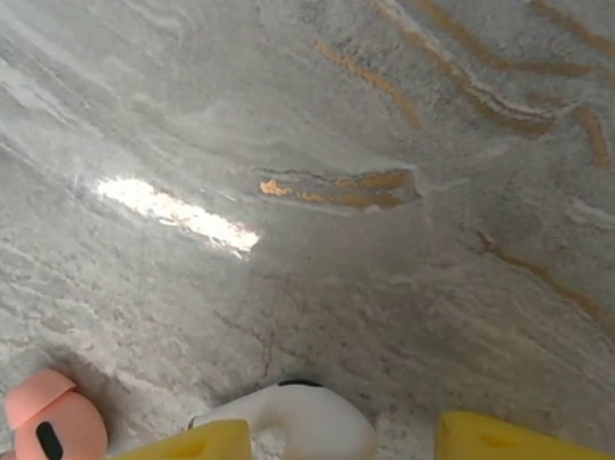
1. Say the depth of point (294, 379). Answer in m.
0.099 metres
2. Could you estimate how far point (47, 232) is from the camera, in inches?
4.1 inches
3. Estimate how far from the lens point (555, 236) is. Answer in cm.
7.8 centimetres
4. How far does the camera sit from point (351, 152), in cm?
8.3 centimetres
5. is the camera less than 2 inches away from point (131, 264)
No
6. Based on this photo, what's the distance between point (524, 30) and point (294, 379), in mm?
65 millimetres
